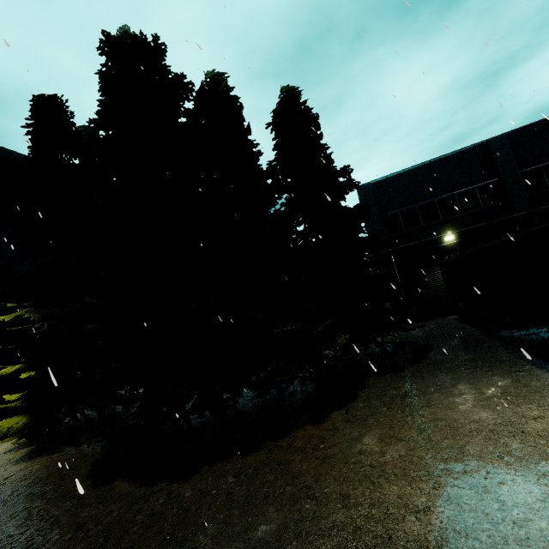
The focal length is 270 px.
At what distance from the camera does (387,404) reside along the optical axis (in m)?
7.23

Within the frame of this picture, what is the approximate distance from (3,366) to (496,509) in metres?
15.0

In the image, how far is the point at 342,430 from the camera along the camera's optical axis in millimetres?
6457

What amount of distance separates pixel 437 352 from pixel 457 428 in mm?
5910

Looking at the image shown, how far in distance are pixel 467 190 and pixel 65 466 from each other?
2364cm

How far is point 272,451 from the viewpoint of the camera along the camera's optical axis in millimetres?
6250

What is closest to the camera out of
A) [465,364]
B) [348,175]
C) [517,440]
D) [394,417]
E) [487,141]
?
[517,440]

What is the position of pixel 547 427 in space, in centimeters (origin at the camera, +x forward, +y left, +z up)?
(484, -482, -270)

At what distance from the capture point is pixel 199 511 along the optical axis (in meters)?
4.82

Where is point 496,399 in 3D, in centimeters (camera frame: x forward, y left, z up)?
(619, -500, -282)

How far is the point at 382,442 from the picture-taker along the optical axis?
559cm

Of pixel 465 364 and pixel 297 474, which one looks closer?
pixel 297 474

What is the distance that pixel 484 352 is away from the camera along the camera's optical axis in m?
9.36

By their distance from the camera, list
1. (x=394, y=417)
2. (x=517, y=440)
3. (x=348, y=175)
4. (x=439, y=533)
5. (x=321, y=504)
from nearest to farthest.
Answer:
1. (x=439, y=533)
2. (x=321, y=504)
3. (x=517, y=440)
4. (x=394, y=417)
5. (x=348, y=175)

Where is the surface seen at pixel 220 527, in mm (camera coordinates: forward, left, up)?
(4344, 848, -3998)

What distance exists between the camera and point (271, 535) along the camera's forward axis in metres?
3.95

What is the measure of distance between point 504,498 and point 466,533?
84 cm

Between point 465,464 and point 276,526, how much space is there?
3146mm

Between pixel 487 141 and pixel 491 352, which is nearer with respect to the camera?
pixel 491 352

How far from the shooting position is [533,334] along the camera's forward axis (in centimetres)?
1011

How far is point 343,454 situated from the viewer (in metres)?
5.50

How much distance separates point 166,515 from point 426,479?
450cm
